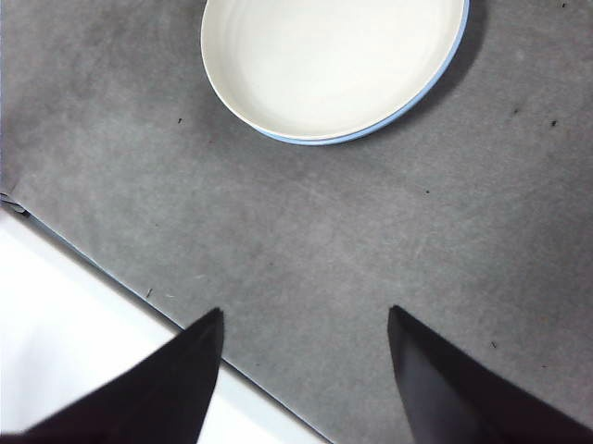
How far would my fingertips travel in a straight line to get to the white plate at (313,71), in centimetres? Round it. 26
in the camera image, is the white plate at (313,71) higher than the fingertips yes
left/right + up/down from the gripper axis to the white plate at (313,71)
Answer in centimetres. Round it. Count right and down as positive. (1, -6)
